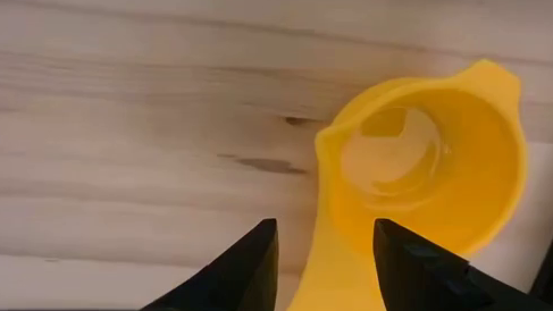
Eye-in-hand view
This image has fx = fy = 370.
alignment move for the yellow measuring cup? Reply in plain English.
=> Translate 1.6 inches to the right and 0.5 inches up.
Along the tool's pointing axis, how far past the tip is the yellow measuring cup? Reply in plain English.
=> 1.8 inches more.
